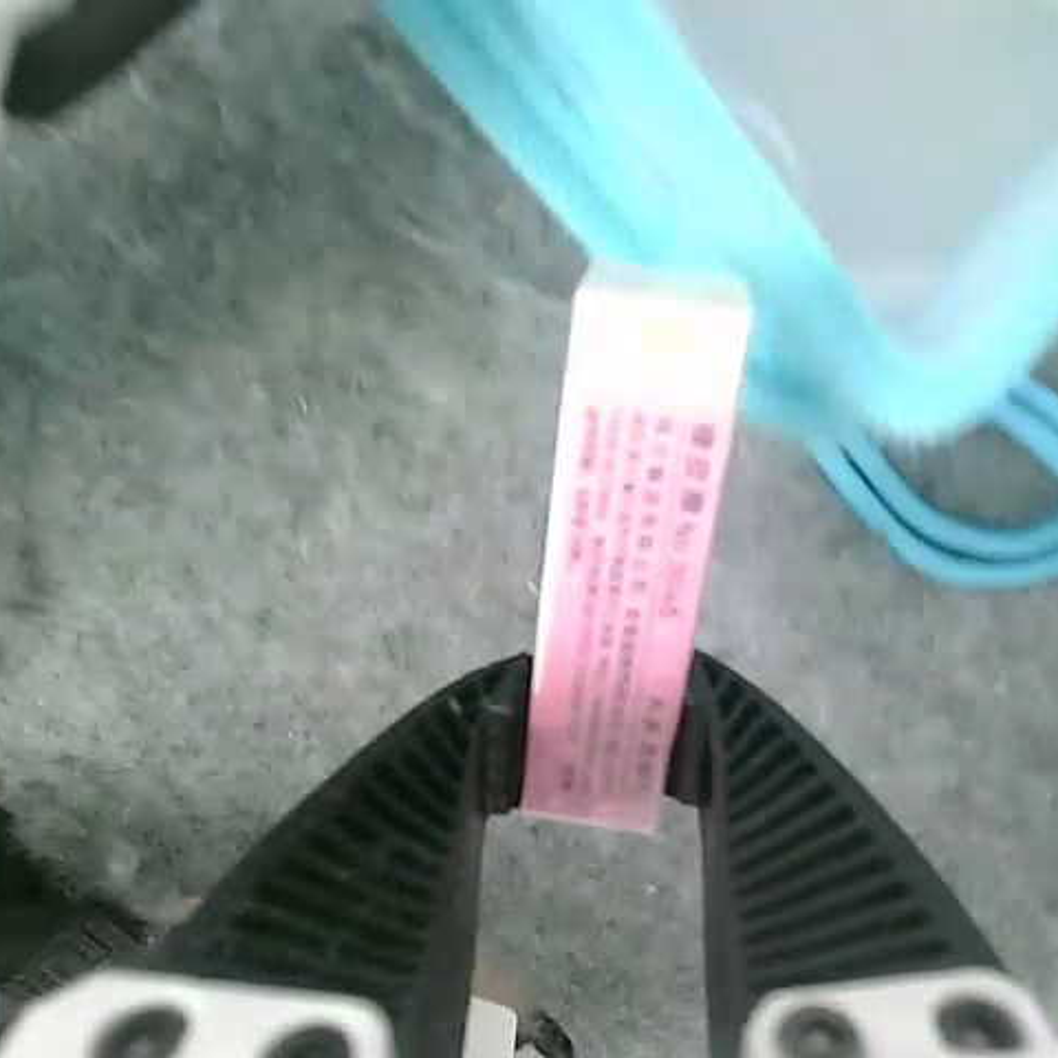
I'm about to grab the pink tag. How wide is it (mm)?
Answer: 19 mm
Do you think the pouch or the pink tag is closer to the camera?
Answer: the pink tag
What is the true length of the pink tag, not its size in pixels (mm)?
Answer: 68 mm
